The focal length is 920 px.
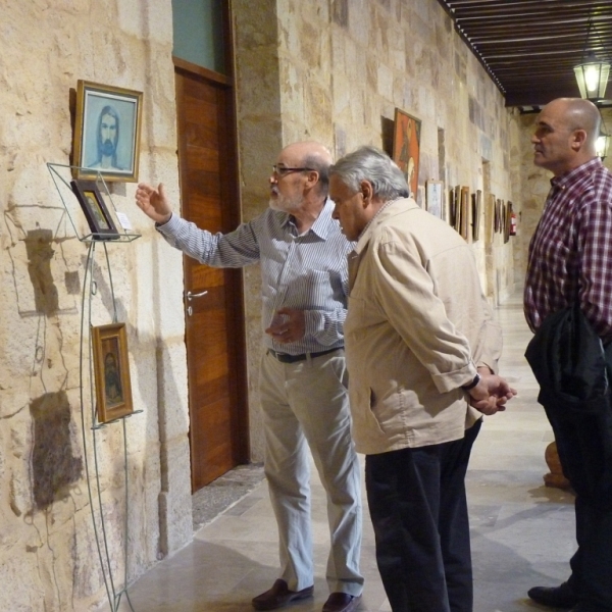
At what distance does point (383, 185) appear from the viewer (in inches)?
98.0

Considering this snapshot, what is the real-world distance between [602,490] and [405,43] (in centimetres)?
644

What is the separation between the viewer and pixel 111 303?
3.33 m

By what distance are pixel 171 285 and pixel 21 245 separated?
100cm

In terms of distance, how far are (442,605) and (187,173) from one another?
110 inches

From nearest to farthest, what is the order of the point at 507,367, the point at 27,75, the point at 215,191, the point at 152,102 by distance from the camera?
the point at 27,75, the point at 152,102, the point at 215,191, the point at 507,367

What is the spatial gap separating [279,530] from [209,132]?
8.05ft

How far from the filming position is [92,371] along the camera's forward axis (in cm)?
315

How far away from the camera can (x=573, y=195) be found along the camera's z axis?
9.26 feet

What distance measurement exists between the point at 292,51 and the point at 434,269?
10.8 feet

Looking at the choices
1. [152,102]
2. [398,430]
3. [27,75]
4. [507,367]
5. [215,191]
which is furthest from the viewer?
[507,367]

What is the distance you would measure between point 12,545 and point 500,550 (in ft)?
6.40

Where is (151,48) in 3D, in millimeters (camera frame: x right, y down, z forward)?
(-601, -1002, 3592)

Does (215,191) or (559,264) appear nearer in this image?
(559,264)

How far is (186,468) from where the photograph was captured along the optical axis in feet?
12.5

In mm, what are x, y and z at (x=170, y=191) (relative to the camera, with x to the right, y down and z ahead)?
(-548, -465, 3746)

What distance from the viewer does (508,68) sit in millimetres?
14273

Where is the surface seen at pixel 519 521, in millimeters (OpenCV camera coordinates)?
(948, 957, 4098)

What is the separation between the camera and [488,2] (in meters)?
10.1

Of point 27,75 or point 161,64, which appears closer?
point 27,75

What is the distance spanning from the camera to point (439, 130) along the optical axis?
9.94m

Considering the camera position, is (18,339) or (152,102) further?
(152,102)

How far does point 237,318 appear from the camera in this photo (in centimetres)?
523
